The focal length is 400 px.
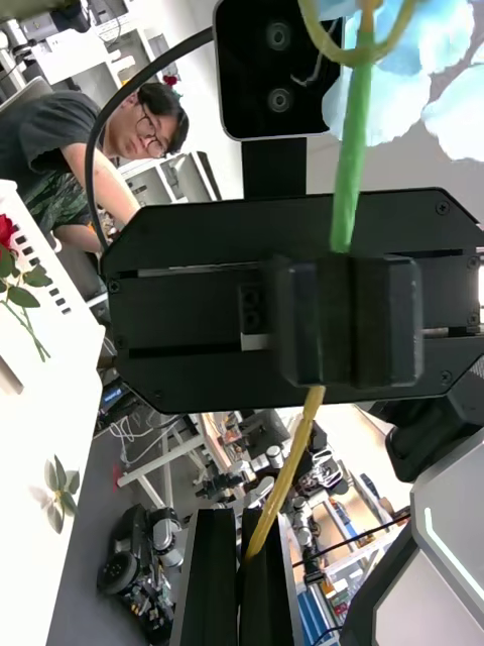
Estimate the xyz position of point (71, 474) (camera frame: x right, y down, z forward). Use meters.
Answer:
(-0.297, 0.267, 0.691)

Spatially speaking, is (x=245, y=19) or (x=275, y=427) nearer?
(x=245, y=19)

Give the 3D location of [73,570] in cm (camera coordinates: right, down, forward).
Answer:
(-76.6, 113.9, 179.7)

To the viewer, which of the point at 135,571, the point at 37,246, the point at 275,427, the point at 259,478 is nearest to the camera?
the point at 37,246

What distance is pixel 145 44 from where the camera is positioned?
16.221ft

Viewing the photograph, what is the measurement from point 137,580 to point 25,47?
8.645ft

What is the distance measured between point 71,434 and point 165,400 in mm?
750

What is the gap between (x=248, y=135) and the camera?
0.137 metres

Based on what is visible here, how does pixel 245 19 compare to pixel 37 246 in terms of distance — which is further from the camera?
pixel 37 246

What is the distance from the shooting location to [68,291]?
87.0 cm

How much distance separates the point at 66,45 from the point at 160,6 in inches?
132.97

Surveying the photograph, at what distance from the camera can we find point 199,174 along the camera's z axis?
17.997ft

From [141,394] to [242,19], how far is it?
120mm

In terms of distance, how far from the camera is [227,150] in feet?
18.073

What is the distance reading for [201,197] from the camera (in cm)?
557.4

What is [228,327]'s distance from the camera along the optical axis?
11.9 cm

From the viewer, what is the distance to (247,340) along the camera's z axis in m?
0.118

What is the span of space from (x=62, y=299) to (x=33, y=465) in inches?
15.50

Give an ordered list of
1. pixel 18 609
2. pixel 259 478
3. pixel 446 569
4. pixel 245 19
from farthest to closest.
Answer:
1. pixel 259 478
2. pixel 18 609
3. pixel 446 569
4. pixel 245 19

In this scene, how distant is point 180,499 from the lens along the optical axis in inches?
145.97

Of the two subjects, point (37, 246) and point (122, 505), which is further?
point (122, 505)

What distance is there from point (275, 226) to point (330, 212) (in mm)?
16

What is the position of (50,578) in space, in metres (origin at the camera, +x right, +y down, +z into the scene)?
(-0.253, 0.344, 0.525)
